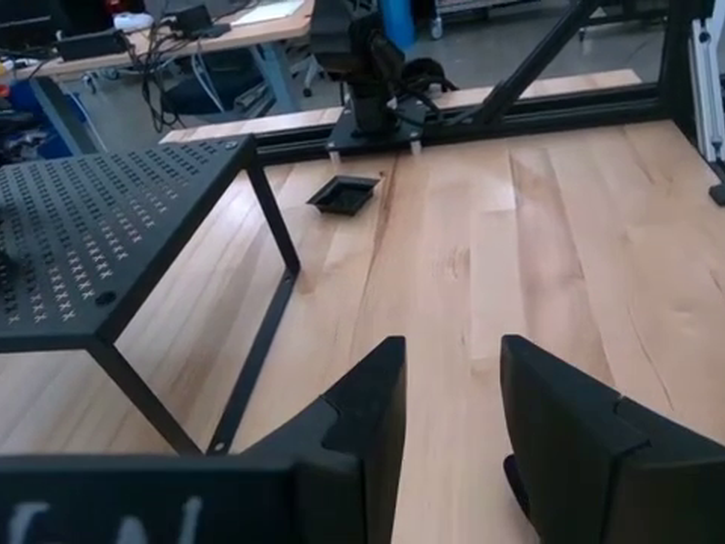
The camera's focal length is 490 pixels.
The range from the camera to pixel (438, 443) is 0.299 m.
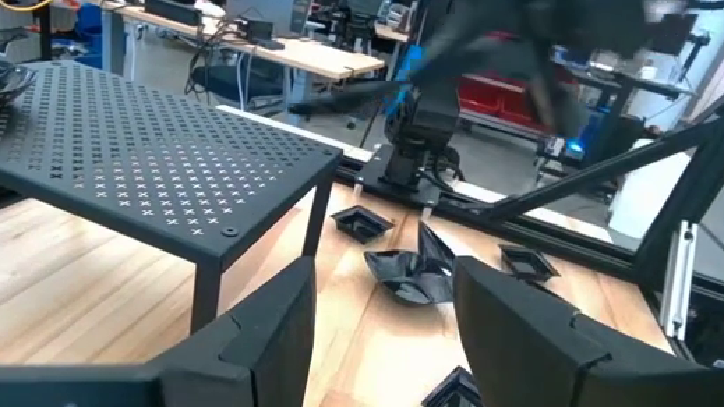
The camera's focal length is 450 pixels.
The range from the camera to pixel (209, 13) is 2.302 m.
